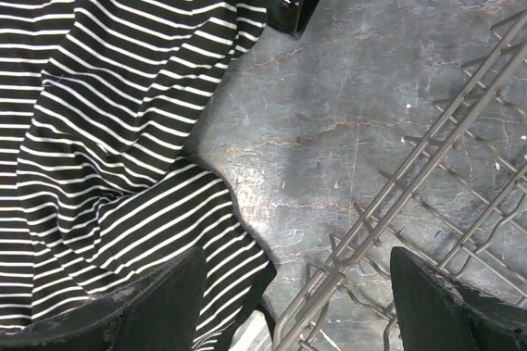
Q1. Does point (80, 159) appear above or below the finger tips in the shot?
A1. above

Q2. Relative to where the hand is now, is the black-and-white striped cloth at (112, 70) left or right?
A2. left

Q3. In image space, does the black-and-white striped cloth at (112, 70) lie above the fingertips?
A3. yes

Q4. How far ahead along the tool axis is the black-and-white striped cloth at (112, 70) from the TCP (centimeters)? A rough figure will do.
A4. 15 cm

